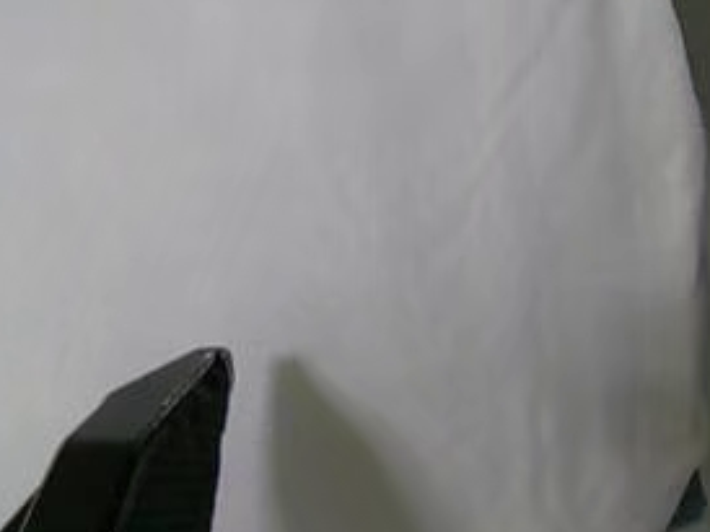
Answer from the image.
the point at (535, 447) depth from viewpoint (cm) = 15.2
the white mattress at (203, 232) depth from viewpoint (cm) = 13.7
the point at (431, 232) depth from viewpoint (cm) = 14.0
